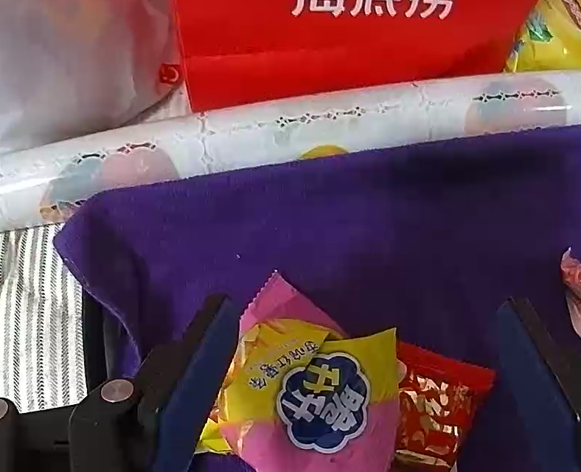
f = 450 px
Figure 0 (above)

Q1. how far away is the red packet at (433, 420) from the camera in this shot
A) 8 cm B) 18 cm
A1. B) 18 cm

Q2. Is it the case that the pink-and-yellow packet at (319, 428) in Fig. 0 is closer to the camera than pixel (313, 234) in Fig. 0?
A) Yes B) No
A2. A) Yes

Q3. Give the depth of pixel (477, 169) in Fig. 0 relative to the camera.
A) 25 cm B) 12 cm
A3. A) 25 cm

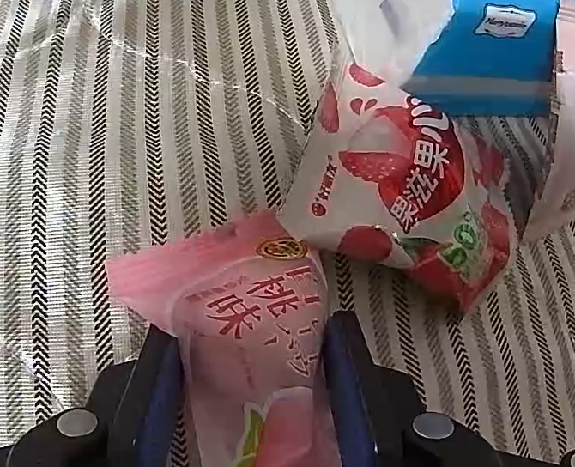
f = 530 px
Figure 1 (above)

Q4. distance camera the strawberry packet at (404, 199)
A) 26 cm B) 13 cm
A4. B) 13 cm

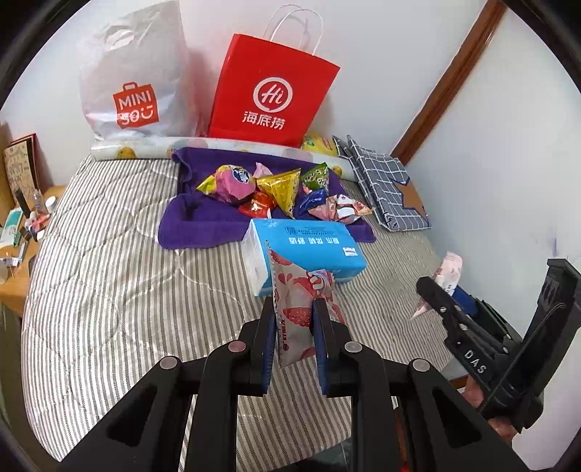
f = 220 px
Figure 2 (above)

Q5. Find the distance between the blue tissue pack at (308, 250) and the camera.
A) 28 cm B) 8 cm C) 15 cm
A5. A) 28 cm

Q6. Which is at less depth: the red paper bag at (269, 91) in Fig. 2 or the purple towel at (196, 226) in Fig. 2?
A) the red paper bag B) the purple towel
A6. B) the purple towel

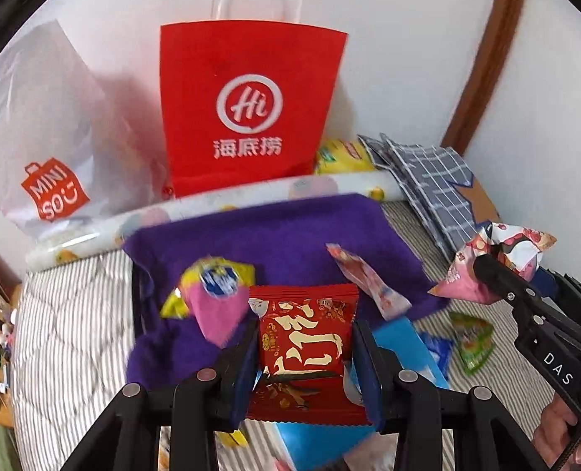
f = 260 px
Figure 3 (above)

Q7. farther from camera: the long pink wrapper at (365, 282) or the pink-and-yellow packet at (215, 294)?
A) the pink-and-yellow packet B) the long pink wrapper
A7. B) the long pink wrapper

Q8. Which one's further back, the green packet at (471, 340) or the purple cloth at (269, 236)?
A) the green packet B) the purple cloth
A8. B) the purple cloth

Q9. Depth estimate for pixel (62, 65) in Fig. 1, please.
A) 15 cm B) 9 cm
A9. A) 15 cm

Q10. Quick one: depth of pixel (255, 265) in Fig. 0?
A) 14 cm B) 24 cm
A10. B) 24 cm

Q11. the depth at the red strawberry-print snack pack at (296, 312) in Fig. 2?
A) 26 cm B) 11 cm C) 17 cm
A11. B) 11 cm

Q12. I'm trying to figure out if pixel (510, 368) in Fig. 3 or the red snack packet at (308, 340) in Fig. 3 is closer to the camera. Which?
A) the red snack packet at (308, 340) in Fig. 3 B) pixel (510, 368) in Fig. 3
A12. A) the red snack packet at (308, 340) in Fig. 3

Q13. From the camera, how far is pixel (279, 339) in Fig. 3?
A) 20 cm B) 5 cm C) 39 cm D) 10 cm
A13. D) 10 cm

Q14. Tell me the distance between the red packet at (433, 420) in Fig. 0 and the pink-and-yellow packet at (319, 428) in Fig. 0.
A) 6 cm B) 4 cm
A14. A) 6 cm

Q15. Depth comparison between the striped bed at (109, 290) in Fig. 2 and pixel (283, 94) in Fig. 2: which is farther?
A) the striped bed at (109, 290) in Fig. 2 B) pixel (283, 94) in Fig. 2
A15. B) pixel (283, 94) in Fig. 2

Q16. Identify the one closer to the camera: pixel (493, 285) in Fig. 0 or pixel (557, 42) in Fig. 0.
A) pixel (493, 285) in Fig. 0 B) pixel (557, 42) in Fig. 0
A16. A) pixel (493, 285) in Fig. 0

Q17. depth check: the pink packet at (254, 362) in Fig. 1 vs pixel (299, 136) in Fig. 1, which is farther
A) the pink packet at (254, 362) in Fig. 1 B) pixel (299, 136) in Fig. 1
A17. B) pixel (299, 136) in Fig. 1

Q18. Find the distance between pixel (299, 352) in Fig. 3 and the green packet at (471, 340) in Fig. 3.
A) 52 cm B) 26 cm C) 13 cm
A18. B) 26 cm

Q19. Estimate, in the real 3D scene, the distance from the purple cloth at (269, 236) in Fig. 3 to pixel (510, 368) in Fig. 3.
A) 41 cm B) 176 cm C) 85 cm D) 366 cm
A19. A) 41 cm

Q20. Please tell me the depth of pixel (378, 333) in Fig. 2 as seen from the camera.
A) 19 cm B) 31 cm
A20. B) 31 cm

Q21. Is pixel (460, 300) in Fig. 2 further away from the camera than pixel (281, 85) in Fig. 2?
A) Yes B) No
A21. B) No

